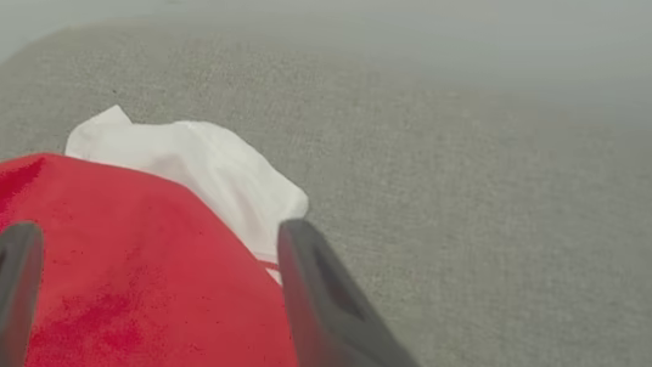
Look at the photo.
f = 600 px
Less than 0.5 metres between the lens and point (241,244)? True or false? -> true
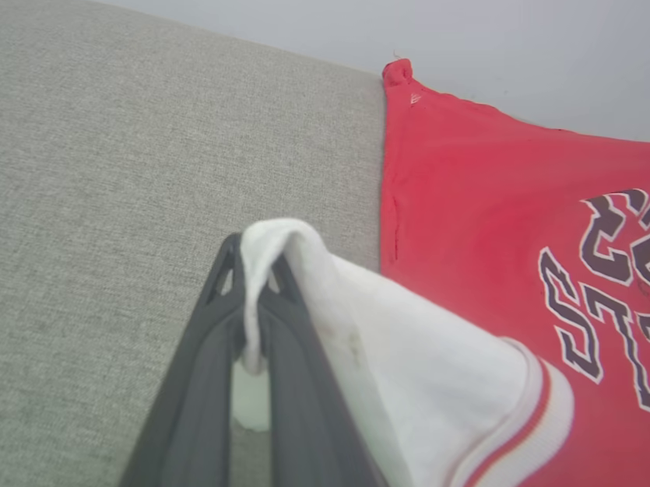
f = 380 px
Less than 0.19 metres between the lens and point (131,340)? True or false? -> true
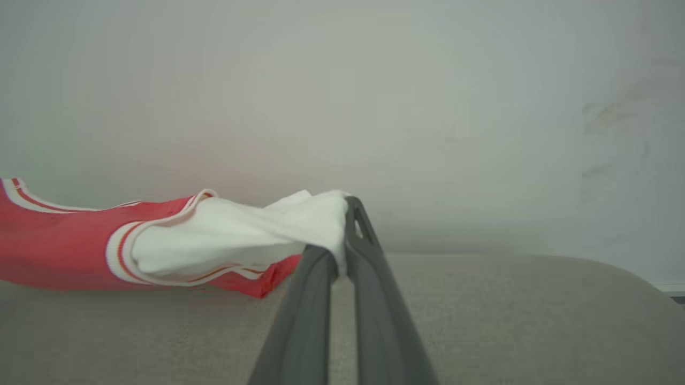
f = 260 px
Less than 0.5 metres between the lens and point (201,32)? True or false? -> true
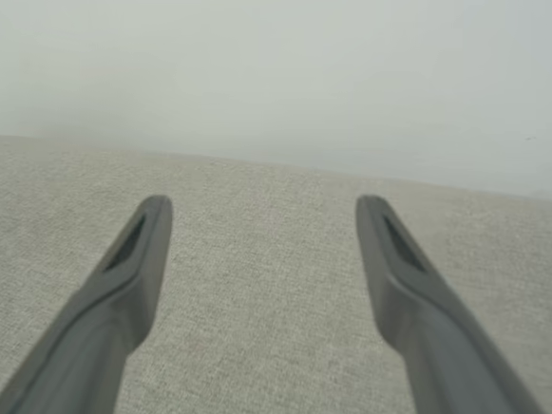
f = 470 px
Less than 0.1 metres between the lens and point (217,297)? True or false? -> false
